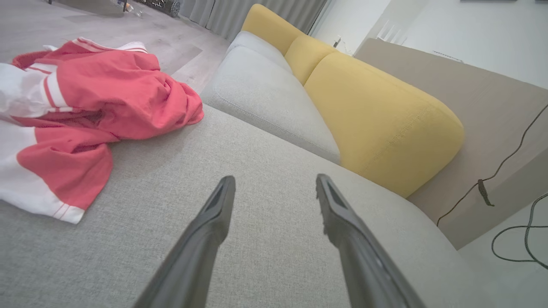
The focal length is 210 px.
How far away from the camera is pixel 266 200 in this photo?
1.016ft

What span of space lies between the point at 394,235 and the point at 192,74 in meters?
1.622

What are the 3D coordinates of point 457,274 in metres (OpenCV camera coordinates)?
(0.426, 0.260, 0.464)

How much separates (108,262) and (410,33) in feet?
7.448

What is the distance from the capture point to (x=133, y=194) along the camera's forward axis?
0.715 feet

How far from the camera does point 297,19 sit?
126.51 inches

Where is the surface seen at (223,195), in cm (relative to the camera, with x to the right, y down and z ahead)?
(-2.1, 1.4, 8.9)

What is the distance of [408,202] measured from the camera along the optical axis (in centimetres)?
71.1

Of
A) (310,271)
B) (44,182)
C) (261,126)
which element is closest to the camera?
(44,182)

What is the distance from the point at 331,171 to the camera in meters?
0.517

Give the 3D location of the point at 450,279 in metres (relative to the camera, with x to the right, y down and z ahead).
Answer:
(0.381, 0.250, 0.432)

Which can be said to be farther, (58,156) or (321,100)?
(321,100)

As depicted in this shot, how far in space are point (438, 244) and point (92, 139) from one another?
2.418 feet

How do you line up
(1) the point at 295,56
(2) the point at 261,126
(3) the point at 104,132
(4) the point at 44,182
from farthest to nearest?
(1) the point at 295,56 → (2) the point at 261,126 → (3) the point at 104,132 → (4) the point at 44,182

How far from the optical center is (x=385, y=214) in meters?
0.481

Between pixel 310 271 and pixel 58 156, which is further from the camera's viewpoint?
pixel 310 271

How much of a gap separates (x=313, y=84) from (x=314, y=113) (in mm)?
630

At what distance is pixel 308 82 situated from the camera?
1612mm

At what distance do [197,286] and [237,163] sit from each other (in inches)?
11.19

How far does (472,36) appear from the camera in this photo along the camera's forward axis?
3.912 ft

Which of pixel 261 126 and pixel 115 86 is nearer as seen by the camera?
pixel 115 86

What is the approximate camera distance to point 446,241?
60.7 cm

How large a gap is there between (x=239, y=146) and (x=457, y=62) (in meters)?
1.147
